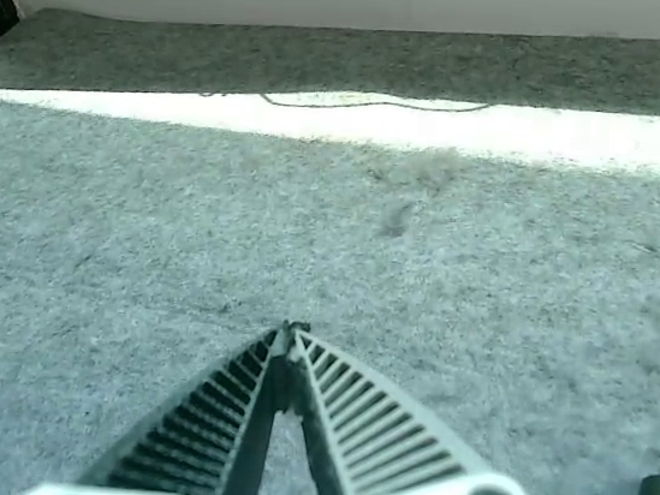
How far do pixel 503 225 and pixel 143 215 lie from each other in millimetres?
196

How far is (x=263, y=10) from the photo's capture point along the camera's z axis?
465mm

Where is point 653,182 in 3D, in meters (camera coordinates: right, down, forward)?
(0.170, -0.034, 0.289)

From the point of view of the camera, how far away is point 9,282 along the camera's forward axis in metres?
0.280

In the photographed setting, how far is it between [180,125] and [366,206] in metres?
0.156

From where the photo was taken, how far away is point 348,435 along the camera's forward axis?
0.093 m

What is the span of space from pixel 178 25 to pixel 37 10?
16.1 cm

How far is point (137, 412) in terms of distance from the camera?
220 millimetres

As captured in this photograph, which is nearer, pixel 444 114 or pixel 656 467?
pixel 656 467

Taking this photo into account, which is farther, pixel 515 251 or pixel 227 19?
pixel 227 19

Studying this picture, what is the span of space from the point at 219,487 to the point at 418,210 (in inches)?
8.82

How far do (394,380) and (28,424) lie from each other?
0.498 ft

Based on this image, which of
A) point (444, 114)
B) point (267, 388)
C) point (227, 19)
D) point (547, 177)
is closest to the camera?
point (267, 388)

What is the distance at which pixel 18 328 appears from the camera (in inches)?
10.16

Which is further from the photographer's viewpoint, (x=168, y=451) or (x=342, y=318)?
(x=342, y=318)

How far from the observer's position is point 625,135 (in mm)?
319

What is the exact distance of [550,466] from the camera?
0.192 m

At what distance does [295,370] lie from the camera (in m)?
0.118

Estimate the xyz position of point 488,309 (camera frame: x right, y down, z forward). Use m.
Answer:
(0.070, 0.027, 0.241)

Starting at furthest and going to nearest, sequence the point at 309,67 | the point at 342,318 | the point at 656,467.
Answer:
the point at 309,67 → the point at 342,318 → the point at 656,467

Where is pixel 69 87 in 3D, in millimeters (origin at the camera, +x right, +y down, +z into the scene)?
(-204, -125, 423)

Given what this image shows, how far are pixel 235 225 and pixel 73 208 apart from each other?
4.01 inches

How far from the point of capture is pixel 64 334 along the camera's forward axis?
25.2 cm
